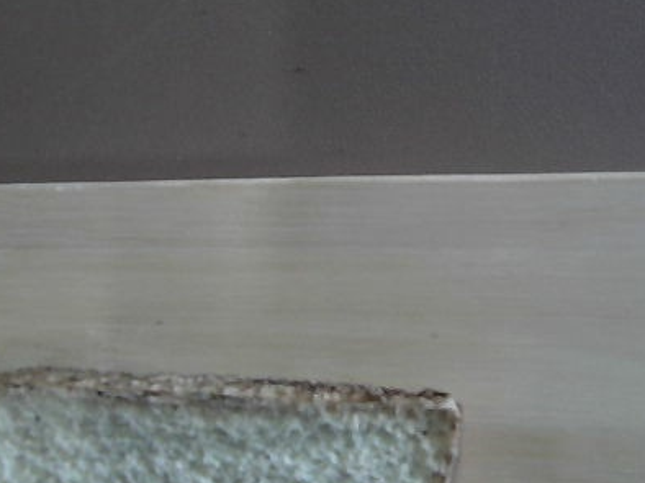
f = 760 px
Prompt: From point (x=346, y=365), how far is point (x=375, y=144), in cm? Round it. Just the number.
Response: 5

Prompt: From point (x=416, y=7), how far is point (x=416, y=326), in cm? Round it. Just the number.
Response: 8

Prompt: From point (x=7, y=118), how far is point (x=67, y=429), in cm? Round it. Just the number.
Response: 8

